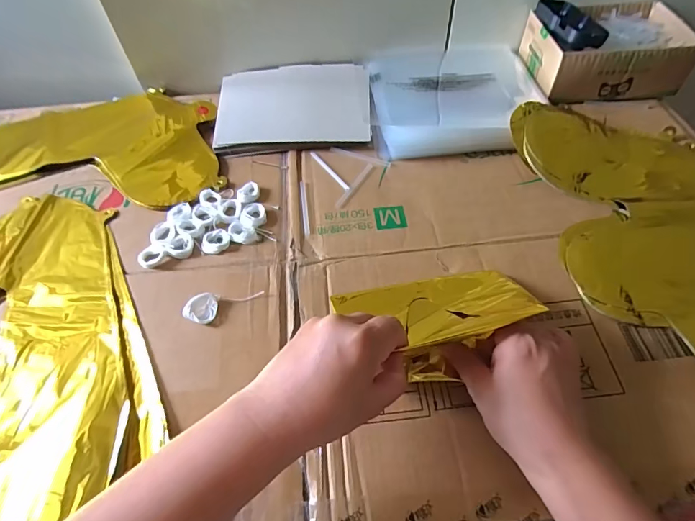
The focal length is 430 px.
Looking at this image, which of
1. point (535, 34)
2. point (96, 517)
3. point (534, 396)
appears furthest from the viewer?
point (535, 34)

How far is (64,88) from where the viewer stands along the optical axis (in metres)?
1.138

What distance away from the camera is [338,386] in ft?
0.828

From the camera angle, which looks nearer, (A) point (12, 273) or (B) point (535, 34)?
(A) point (12, 273)

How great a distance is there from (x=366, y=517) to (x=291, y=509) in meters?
0.057

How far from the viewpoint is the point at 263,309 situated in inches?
16.34

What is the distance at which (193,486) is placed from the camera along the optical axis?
0.219 m

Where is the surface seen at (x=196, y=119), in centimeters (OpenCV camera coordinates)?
(-20.7, -19.4, 58.8)

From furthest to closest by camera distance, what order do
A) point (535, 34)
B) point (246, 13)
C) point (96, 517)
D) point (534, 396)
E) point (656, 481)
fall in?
point (246, 13), point (535, 34), point (656, 481), point (534, 396), point (96, 517)

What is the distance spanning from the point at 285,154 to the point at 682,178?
0.471 meters

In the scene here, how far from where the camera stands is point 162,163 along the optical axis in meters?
0.542

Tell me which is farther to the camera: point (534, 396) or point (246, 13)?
point (246, 13)

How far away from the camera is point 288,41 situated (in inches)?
27.65

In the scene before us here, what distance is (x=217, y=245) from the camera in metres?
0.462

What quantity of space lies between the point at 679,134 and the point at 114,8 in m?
0.753

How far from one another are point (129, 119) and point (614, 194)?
0.631 metres

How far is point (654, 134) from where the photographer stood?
1.776 ft

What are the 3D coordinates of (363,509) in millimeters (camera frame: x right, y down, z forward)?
(12, 185, 318)

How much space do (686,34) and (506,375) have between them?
579mm

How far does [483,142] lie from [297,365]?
40.3 cm

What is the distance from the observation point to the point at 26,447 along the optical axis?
13.29 inches

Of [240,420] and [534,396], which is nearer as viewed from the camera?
[240,420]

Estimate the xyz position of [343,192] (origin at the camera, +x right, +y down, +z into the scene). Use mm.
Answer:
(-5, -80, 503)
